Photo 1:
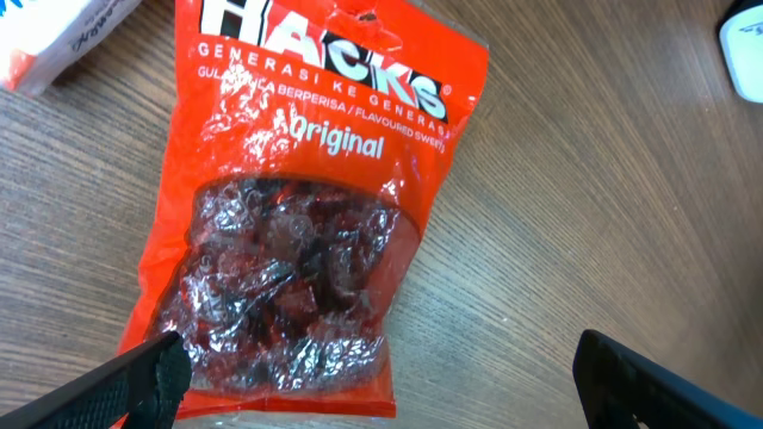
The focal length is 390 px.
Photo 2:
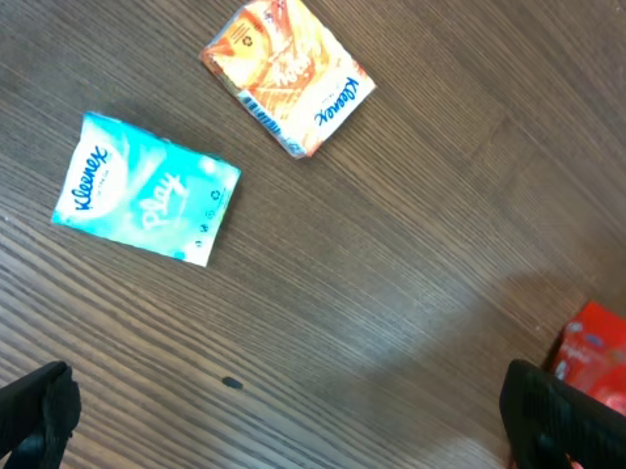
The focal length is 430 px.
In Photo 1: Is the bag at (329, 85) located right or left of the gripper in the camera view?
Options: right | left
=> left
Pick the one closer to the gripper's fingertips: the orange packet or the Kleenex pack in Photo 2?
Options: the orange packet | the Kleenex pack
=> the Kleenex pack
